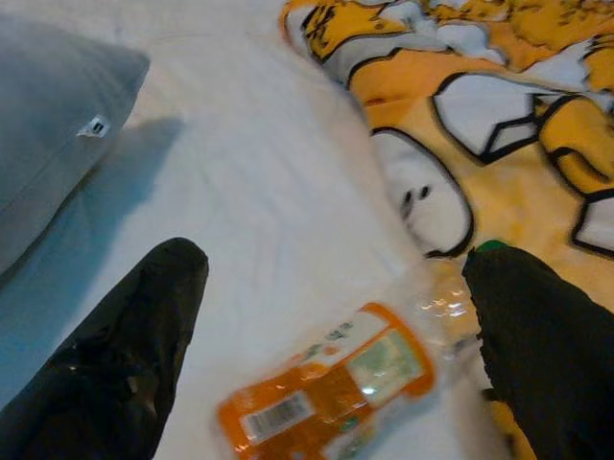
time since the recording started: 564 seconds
Query: Which is closer to the camera if you compare the surface at <35, 111> and the surface at <394, 211>? Answer in a sentence.
Result: Of the surface at <35, 111> and the surface at <394, 211>, the camera is closer to the surface at <35, 111>.
Query: Tell me the distance from the camera to the surface at <506, 154>. Answer in a sentence.
Result: The camera is separated from the surface at <506, 154> by 248 millimeters.
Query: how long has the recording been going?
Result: 564 seconds
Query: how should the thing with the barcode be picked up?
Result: grip it gently around the middle so the thin-looking plastic doesn't get crushed.
Query: How far from the camera would you say the orange bottle near <332, 398> is? Answer in a sentence.
Result: The camera sees the orange bottle near <332, 398> at a depth of 170 millimeters.
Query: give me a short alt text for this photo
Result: a robot gripper over a pale sheet, near a clear container with an orange label and some cartoon-print fabric.
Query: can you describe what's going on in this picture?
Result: a dark two-fingered gripper is reaching over a pale sheet towards what looks like a clear plastic bottle with an orange label. there's a blue-grey cushion or pillow at the upper left and some orange and white cartoon-print fabric on the right.
Query: What is the distance between the camera and the surface at <507, 126>? Answer in a sentence.
Result: Measured from the camera, the surface at <507, 126> is 255 millimeters away.
